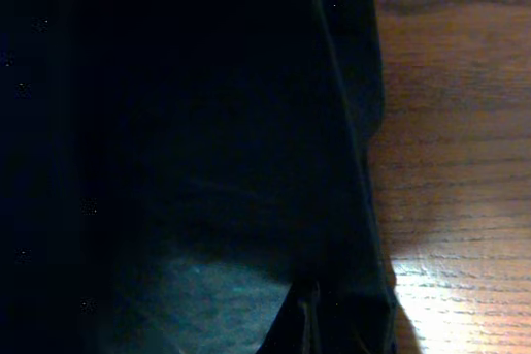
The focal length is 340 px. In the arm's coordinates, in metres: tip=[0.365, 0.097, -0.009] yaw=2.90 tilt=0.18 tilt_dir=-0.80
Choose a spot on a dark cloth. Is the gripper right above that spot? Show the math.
Dark cloth: pixel (188, 155)
Where the gripper would land: (309, 300)
Offset right in the picture ~ -0.033 m
Offset up in the picture ~ 0.042 m
Picture right, in the arm's axes = (cos(yaw), sin(yaw)) = (cos(2.90), sin(2.90)) = (-0.971, 0.239)
Picture up, in the arm's axes = (-sin(yaw), cos(yaw)) = (-0.239, -0.971)
Move = offset right * picture right + offset up * picture up = -0.033 * (-0.971, 0.239) + 0.042 * (-0.239, -0.971) = (0.022, -0.049) m
Goal = tip + move = (0.365, 0.097) + (0.022, -0.049) = (0.387, 0.048) m
Length of the move = sqrt(0.022**2 + (-0.049)**2) = 0.054 m
Lined up (within 0.02 m)? 0.054 >= 0.02, so no
